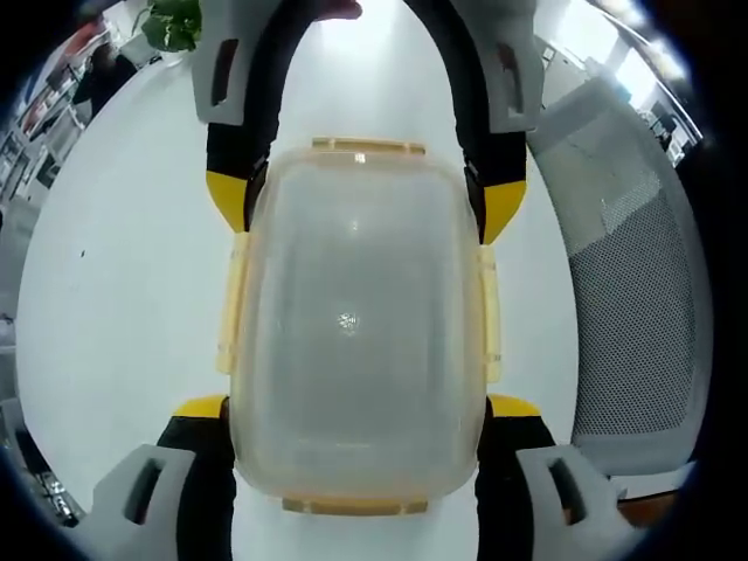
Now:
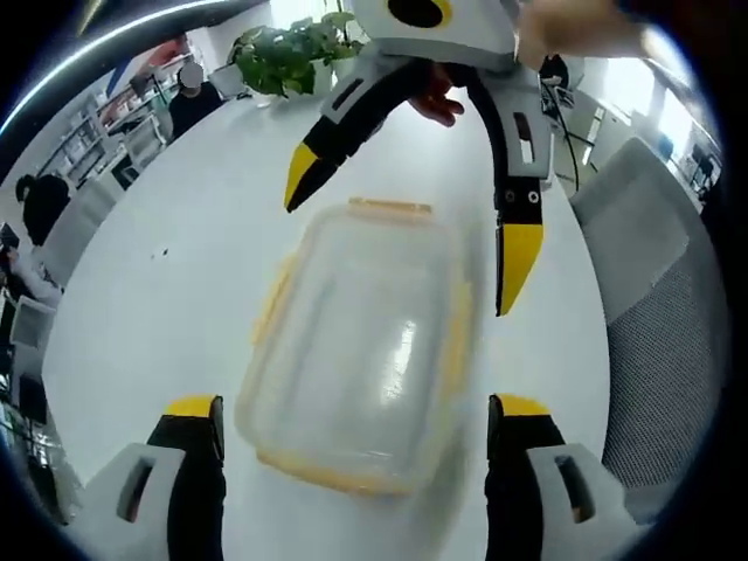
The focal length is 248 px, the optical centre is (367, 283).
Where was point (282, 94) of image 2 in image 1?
[193, 48]
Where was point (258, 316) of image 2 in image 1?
[176, 303]
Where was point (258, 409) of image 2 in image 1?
hidden
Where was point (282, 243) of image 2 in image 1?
[189, 212]
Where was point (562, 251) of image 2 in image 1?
hidden
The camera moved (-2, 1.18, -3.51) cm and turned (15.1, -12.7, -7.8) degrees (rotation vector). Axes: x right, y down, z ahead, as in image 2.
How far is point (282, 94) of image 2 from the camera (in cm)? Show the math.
Same point in image 1: (193, 48)
Lens distortion: too large to triangulate
Depth ~ 52.7 cm
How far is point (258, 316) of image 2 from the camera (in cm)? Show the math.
Same point in image 1: (176, 303)
Lens distortion: too large to triangulate
Depth ~ 21.7 cm
